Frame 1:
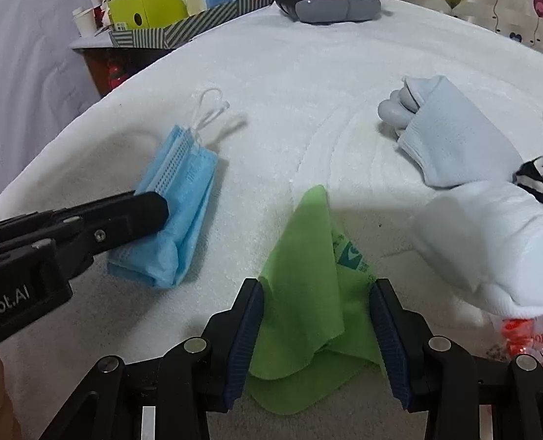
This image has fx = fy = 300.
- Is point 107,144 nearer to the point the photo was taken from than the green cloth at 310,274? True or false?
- false
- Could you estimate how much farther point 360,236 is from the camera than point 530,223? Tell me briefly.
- 0.064 m.
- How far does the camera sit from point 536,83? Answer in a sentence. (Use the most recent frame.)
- Its depth is about 0.215 m.
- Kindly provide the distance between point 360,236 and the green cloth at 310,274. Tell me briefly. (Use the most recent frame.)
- Roughly 0.040 m in a straight line.
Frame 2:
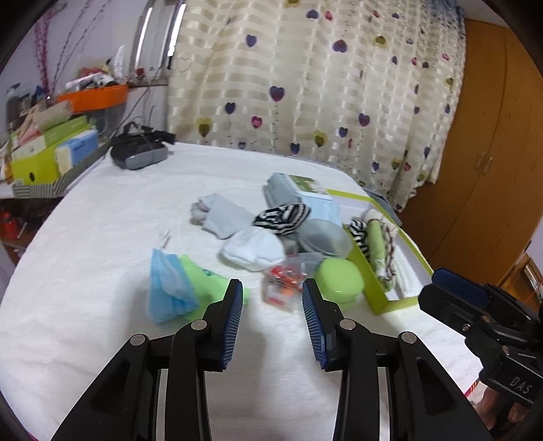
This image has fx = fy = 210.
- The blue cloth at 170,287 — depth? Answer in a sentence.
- The blue cloth at 170,287 sits about 0.172 m away.
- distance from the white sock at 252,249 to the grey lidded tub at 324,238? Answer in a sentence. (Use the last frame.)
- They're about 0.088 m apart.
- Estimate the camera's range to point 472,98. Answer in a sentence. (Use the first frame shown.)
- It's about 0.202 m away.
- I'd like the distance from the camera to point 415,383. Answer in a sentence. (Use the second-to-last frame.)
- The depth is 0.064 m.
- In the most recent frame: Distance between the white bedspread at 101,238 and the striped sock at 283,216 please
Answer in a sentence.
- I get 0.261 m.
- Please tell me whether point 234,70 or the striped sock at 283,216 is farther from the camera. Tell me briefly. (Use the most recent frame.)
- Looks like point 234,70.
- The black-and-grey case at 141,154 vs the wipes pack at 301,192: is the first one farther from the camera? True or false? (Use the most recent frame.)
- true
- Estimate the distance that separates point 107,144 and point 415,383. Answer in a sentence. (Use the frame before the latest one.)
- The distance is about 0.265 m.
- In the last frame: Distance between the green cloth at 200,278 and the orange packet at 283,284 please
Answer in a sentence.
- That's roughly 0.088 m.
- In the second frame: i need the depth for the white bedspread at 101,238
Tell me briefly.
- Maybe 0.228 m.
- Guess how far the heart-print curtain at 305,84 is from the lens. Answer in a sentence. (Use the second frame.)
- Its depth is about 0.608 m.
